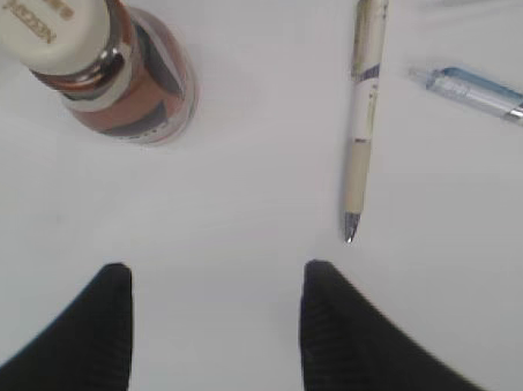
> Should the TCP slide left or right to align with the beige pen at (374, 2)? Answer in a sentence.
The lateral correction needed for the beige pen is to the right.
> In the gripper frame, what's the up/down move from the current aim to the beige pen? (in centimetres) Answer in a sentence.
On the wrist cam picture, the beige pen is away from where the fingers aim, vertically, by 3.9cm up.
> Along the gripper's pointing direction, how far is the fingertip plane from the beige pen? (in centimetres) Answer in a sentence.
Moving straight along its axis, the tool tip reaches the level of the beige pen after 20.8cm.
